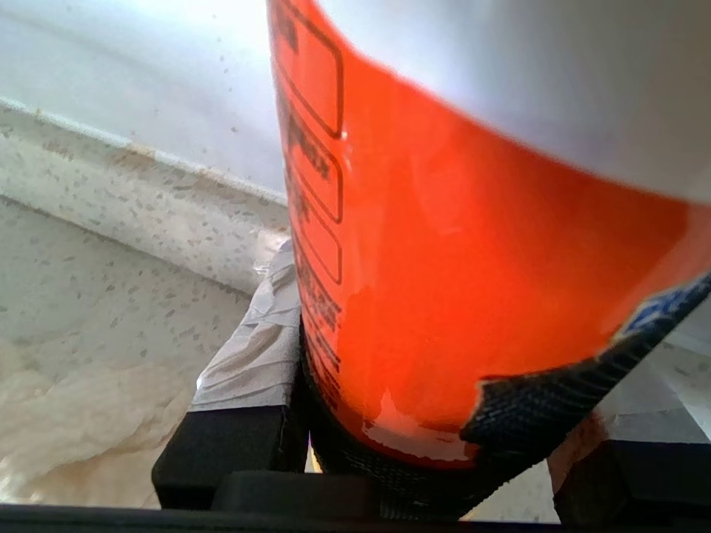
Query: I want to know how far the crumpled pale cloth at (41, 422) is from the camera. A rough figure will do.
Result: 137 mm.
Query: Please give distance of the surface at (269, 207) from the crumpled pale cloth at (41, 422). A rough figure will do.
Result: 91 mm.
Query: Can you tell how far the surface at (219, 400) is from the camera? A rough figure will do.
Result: 88 mm.
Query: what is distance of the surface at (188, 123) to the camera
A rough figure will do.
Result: 160 mm.
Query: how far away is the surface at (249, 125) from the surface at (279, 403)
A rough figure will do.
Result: 94 mm.
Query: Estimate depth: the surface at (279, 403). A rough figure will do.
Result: 87 mm.
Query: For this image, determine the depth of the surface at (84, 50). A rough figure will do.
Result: 155 mm.
